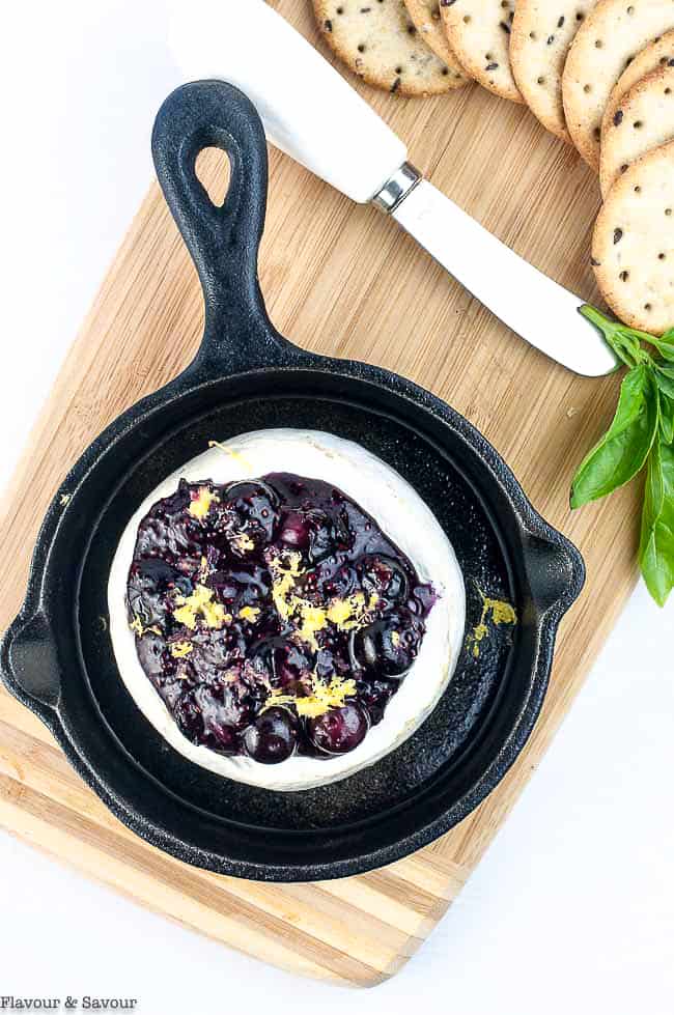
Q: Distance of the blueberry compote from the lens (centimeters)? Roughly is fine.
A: 45
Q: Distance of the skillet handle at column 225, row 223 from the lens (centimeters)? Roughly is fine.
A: 47
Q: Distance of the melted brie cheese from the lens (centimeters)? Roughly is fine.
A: 48
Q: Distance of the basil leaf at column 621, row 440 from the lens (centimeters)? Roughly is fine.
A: 52
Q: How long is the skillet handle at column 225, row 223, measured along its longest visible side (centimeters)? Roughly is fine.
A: 9
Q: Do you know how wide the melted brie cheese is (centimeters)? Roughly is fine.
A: 11
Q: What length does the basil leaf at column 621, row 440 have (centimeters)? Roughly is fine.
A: 5
